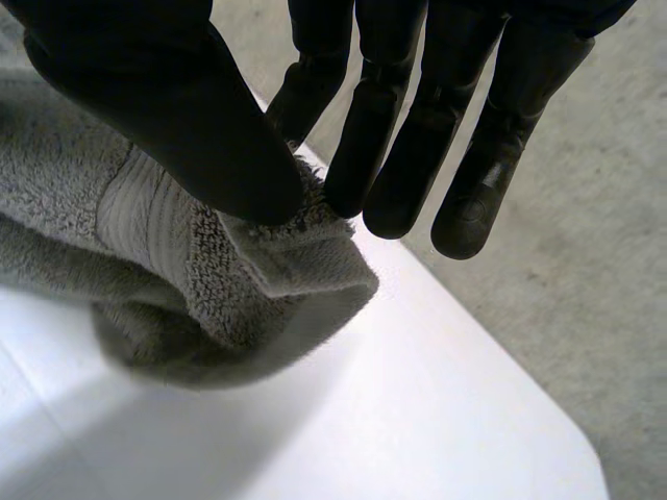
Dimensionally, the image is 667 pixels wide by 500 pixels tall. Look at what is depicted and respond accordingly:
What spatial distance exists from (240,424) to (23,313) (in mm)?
129

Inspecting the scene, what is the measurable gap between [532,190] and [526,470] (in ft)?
1.152

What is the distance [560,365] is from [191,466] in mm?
563

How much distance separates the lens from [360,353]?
36.7 cm

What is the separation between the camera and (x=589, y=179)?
1.752ft

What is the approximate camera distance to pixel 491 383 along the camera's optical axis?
50.0 centimetres

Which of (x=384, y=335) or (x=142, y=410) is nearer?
(x=142, y=410)

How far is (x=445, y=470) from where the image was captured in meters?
0.328

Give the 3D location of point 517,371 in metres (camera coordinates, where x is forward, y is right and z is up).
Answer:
(0.590, 0.271, -0.181)

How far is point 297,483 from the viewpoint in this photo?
0.237m

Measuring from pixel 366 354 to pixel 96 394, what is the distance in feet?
0.751

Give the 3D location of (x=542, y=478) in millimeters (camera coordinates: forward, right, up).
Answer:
(418, 218, -239)

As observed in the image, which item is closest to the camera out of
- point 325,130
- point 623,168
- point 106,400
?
point 106,400

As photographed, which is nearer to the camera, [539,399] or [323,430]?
[323,430]

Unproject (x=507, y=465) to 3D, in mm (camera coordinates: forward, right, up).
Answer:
(393, 171, -211)

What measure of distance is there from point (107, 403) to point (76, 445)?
2.3 cm

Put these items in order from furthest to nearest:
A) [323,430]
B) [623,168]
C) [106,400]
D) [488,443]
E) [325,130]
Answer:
[325,130], [623,168], [488,443], [323,430], [106,400]

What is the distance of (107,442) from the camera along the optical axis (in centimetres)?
19.0

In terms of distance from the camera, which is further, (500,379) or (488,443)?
(500,379)

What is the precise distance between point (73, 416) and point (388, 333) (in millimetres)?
298

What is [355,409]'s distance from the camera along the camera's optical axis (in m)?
0.312

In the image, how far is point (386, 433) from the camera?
12.39 inches

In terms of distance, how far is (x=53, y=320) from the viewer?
0.212 metres
